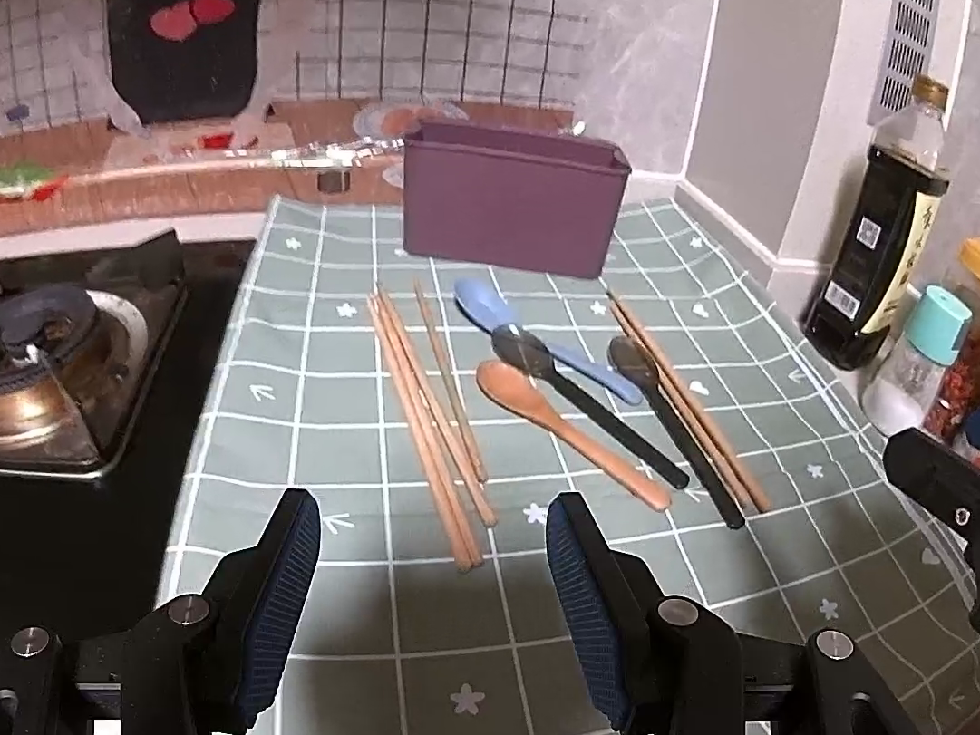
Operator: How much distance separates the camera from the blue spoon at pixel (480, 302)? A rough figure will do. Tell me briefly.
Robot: Estimated at 0.40 m.
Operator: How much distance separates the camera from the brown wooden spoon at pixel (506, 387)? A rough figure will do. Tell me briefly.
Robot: Estimated at 0.35 m.
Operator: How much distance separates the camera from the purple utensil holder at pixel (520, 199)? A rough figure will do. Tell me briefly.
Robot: Estimated at 0.44 m.
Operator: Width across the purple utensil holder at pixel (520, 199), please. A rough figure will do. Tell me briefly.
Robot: Roughly 0.18 m.
